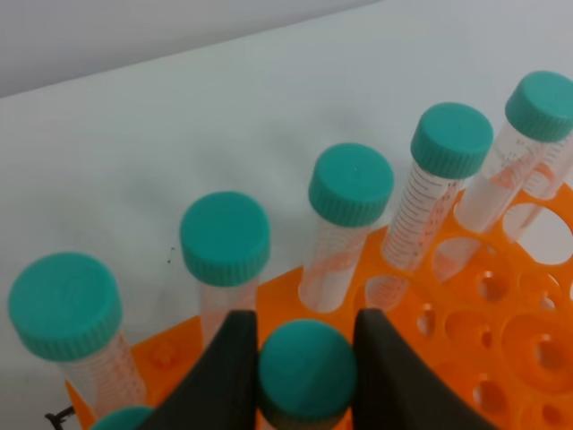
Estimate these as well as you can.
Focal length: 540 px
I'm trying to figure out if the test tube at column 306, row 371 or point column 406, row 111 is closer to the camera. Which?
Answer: The test tube at column 306, row 371
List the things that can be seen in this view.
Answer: The view shows teal-capped tubes, an orange rack with holes, dark gripper fingers and a pale surface.
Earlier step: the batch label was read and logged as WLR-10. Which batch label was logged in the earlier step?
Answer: The logged batch label was WLR-10.
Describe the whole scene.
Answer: An orange rack with round holes sits on a pale surface, with several clear, teal-capped tubes standing in it. Some of the holes are empty. Dark gripper fingers at the bottom of the view are on either side of one teal cap.
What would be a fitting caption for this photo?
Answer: A dark gripper reaches toward a capped tube in an orange rack.
